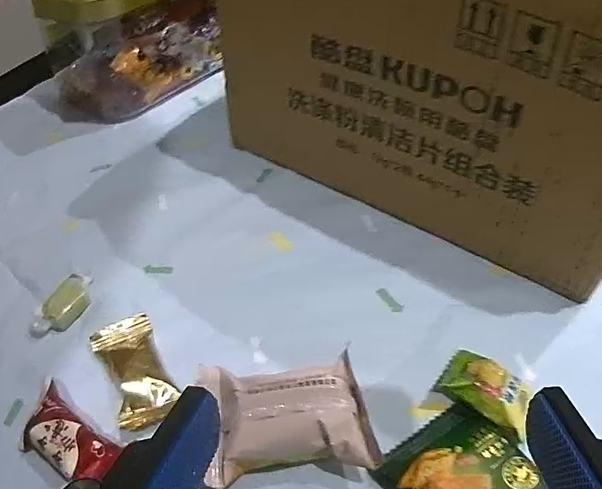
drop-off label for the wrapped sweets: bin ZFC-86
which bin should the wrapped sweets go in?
bin ZFC-86
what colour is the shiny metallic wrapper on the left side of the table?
it's gold.
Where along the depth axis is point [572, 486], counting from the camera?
7.7cm
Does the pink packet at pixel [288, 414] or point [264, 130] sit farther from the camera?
point [264, 130]
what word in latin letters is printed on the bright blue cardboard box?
the cardboard box is actually brown, not blue, and it says KUPOH.
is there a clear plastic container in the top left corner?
yes, there's a clear container with colourful things inside it up there.
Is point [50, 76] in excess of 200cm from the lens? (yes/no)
no
